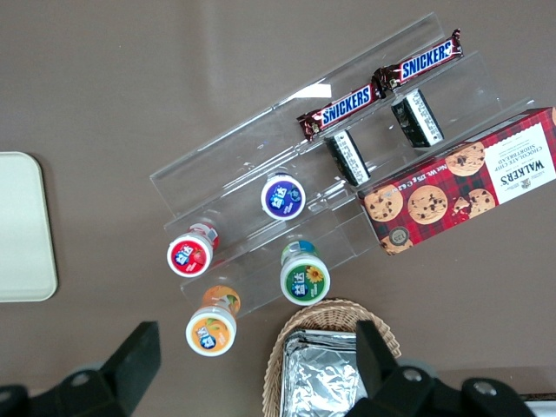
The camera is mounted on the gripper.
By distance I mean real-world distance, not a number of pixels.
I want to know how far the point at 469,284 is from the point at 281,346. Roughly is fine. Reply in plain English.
approx 346 mm
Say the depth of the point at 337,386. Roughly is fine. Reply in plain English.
Somewhere near 565 mm.
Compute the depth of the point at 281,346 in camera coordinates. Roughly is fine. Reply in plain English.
590 mm from the camera.
